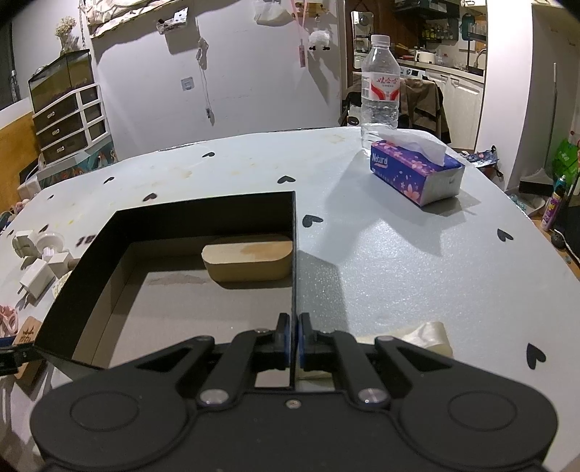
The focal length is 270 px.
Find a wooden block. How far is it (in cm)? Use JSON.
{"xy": [258, 257], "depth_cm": 23.2}
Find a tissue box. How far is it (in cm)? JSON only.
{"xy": [426, 182], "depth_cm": 29.2}
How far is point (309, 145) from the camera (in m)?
0.501
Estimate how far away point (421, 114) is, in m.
0.954
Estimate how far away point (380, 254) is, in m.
0.262
